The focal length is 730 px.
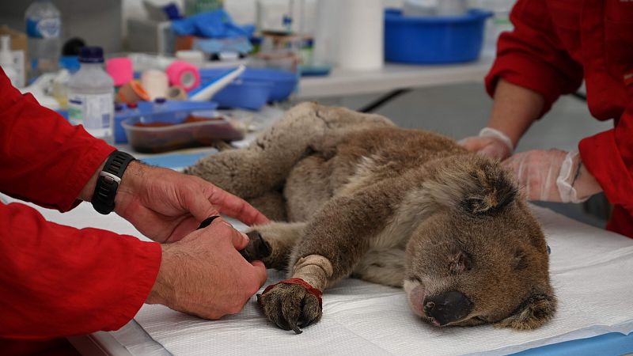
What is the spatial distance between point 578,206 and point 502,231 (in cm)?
315

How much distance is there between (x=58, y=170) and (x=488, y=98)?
4266 mm

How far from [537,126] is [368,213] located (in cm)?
422

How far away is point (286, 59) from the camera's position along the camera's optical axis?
3238 mm

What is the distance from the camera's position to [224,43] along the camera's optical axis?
11.5 ft

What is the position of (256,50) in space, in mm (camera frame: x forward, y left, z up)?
(3561, 291, 623)

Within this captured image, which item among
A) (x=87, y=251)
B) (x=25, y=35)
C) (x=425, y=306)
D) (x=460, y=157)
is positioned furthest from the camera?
(x=25, y=35)

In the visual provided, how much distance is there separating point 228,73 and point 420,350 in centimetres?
179

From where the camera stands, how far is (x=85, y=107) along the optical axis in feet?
7.67

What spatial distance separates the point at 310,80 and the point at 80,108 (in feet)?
4.71

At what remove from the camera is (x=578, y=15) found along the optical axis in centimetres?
209

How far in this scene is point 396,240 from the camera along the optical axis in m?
1.67

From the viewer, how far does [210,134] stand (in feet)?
8.25

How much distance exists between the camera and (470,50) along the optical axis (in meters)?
4.10

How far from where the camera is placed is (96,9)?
13.0 ft

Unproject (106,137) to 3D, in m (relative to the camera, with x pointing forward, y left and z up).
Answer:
(2.41, 0.69, 0.13)

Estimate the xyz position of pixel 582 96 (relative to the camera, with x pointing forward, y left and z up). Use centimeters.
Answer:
(436, -159, 49)

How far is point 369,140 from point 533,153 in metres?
0.48

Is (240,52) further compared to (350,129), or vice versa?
(240,52)

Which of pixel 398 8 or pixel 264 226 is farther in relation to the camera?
pixel 398 8

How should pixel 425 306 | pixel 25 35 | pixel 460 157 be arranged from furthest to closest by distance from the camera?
pixel 25 35
pixel 460 157
pixel 425 306

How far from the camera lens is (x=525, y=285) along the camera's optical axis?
4.73 ft
